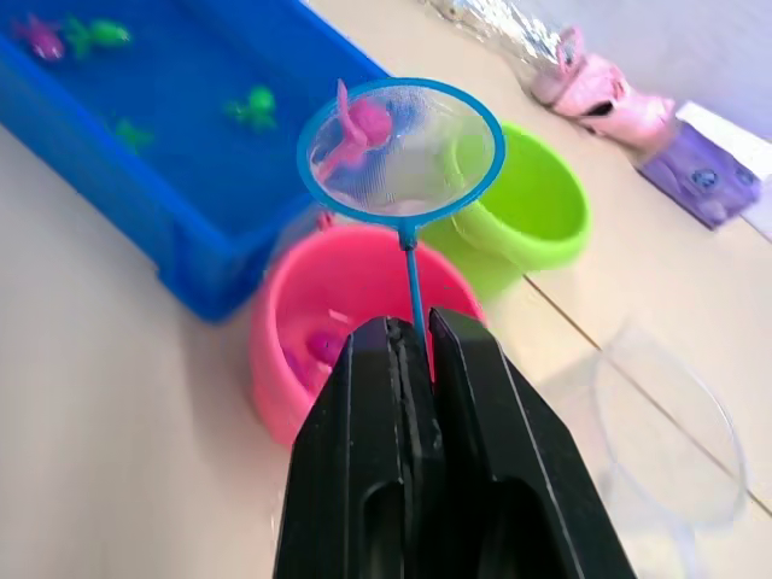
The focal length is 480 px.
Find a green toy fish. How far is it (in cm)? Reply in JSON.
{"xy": [103, 33], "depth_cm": 29.5}
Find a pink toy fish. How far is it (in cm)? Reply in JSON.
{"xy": [41, 36], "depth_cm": 27.4}
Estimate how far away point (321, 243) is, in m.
0.22
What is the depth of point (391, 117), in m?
0.17
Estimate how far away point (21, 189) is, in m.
0.25
